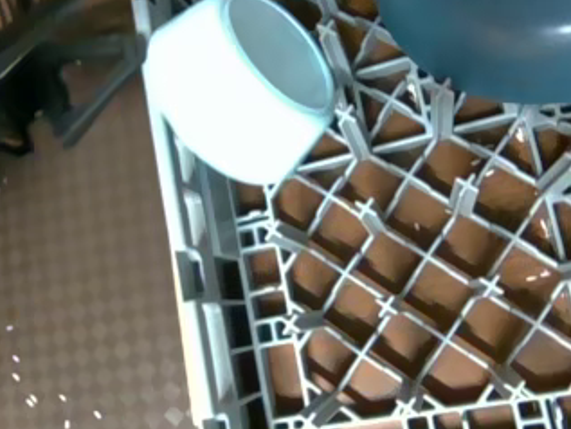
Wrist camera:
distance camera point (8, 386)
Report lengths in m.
0.454
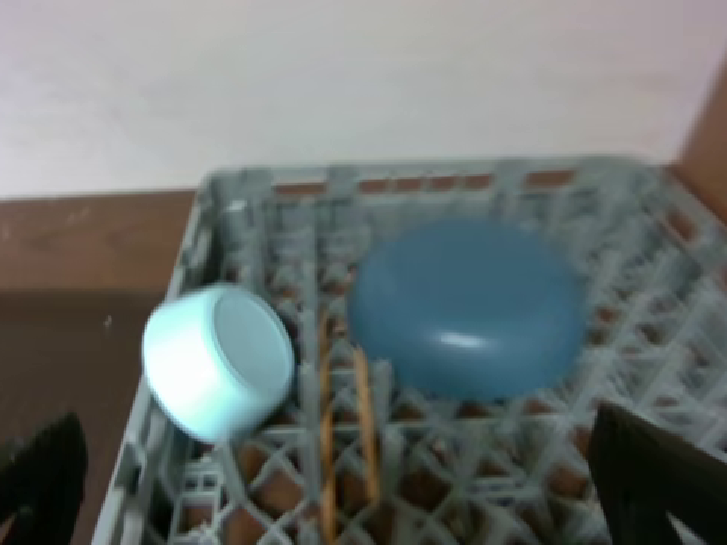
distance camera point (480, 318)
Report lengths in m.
0.354
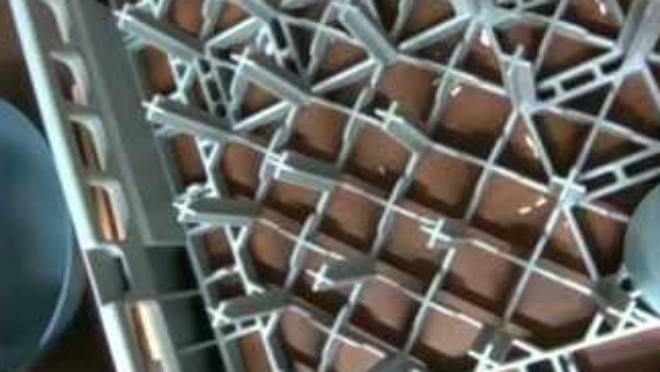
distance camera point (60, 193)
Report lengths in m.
0.439
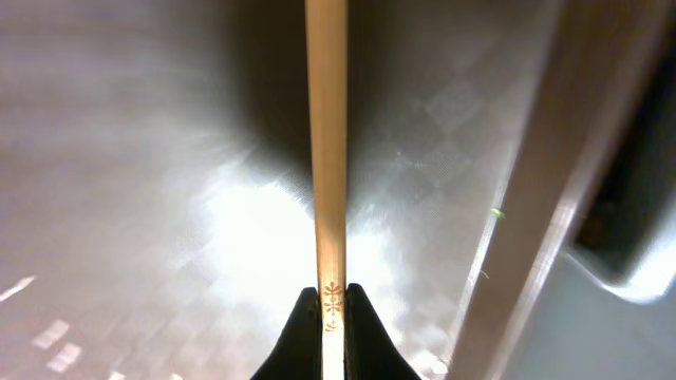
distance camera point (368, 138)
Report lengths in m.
0.105
